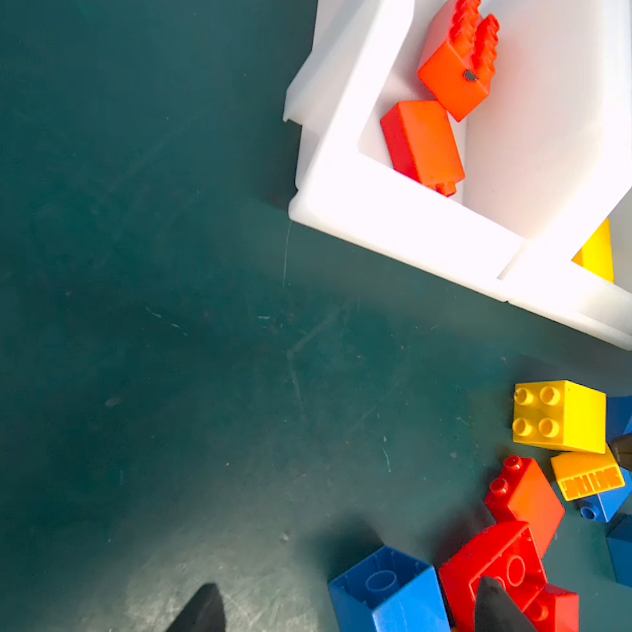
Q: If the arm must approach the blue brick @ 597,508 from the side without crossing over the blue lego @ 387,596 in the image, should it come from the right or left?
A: right
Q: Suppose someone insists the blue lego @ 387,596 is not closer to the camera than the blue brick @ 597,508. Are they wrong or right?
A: wrong
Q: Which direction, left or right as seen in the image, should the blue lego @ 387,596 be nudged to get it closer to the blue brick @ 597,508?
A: right
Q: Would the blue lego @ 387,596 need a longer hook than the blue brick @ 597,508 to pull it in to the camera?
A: no
